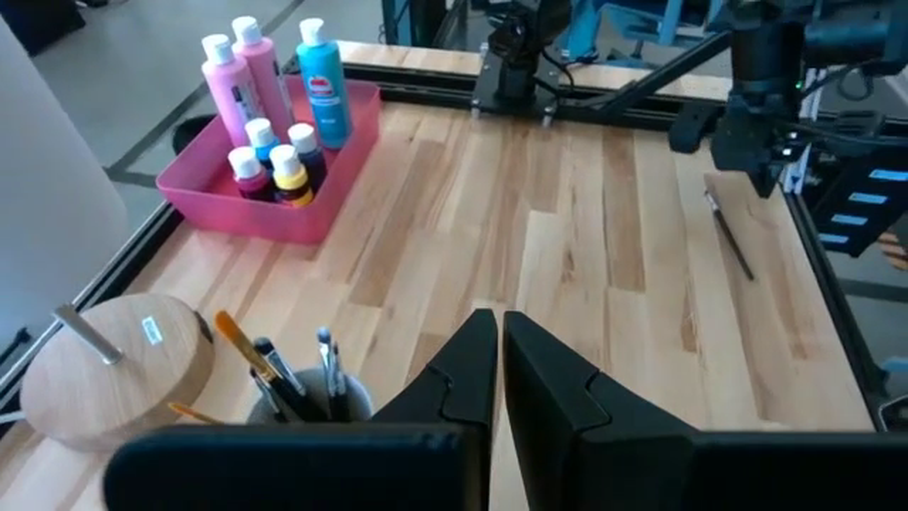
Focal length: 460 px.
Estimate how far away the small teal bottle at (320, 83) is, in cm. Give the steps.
Actual size ≈ 4.9 cm
Endpoints: (305, 87), (344, 79)
Size in pixels = √((344 − 305)² + (87 − 79)²) = 40 px
Depth = focal length × actual size / size in pixels = 460 × 4.9 / 40 = 56.4 cm
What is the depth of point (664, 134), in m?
0.67
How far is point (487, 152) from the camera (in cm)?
64.2
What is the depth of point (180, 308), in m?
0.43
